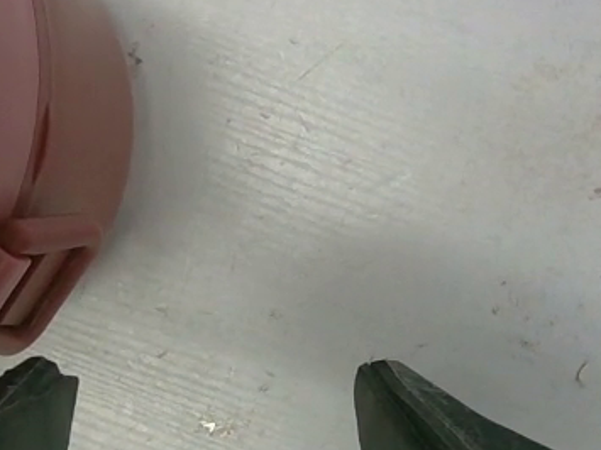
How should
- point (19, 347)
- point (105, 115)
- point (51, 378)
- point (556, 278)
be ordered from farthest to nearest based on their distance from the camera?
point (556, 278) > point (105, 115) > point (19, 347) > point (51, 378)

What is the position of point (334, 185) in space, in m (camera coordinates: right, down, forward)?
(0.011, -0.013, 0.247)

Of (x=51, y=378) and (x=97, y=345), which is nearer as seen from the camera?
(x=51, y=378)

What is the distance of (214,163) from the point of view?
0.249 m

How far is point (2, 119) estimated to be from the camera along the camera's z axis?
14.4 cm

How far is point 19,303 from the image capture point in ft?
0.571

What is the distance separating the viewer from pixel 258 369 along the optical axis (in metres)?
0.248

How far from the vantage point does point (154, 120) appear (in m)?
0.250

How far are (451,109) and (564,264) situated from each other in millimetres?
62

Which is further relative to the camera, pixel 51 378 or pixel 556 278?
pixel 556 278

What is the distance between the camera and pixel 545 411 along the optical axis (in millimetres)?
243

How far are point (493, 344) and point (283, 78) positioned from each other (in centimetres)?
11.1

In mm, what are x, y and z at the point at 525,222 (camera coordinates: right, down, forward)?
(71, 0, 244)

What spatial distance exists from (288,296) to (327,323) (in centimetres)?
1.6

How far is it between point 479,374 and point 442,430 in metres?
0.151

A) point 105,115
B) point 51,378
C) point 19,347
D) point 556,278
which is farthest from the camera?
point 556,278

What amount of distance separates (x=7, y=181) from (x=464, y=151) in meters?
0.149

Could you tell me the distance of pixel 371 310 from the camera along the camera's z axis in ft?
0.808

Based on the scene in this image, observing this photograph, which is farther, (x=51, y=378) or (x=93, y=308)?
(x=93, y=308)

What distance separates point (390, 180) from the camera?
246 millimetres

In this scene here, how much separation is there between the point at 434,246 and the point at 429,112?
43 mm

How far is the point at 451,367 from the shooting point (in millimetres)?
245

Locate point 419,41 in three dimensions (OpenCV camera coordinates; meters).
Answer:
(0.037, -0.059, 0.246)
